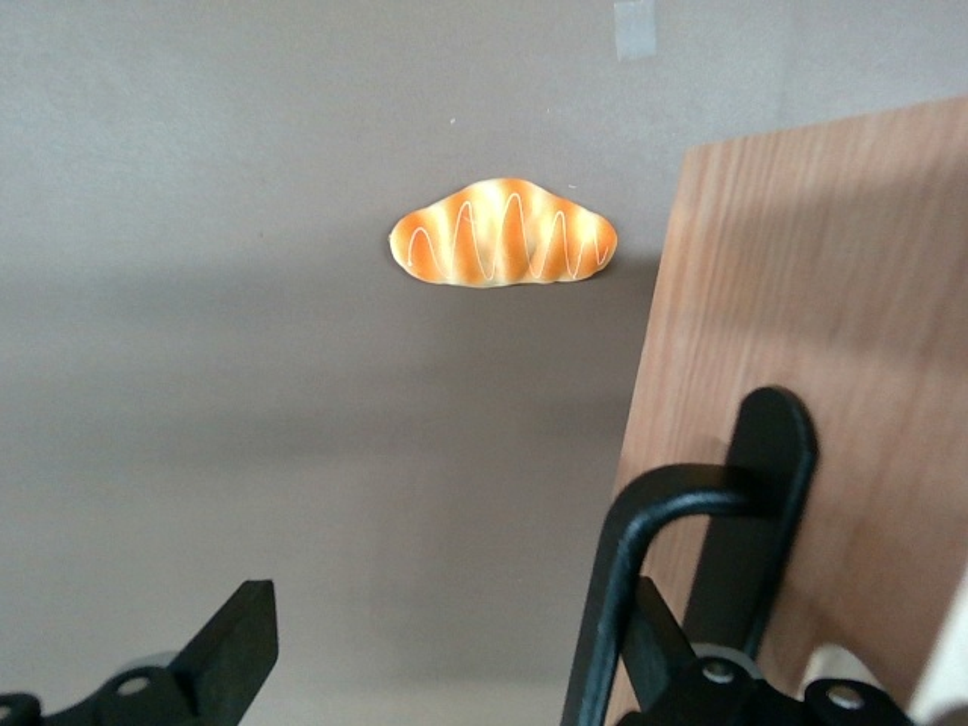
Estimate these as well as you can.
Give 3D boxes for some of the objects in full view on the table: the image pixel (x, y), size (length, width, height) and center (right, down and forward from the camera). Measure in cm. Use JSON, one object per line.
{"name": "orange toy bread", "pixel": [496, 232], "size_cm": [13.0, 5.9, 3.8], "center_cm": [1.1, -7.7, 35.0]}

